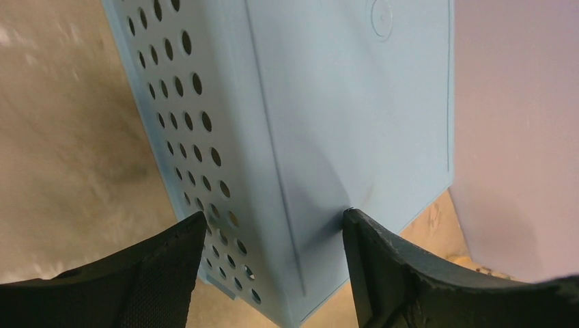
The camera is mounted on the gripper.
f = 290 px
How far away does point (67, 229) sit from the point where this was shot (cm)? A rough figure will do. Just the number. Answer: 14
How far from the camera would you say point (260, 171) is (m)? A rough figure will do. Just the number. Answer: 0.10
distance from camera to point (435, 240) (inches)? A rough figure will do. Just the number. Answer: 18
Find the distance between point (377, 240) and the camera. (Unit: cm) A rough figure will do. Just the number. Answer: 10
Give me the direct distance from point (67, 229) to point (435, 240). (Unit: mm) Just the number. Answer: 478
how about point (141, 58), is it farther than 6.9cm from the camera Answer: yes
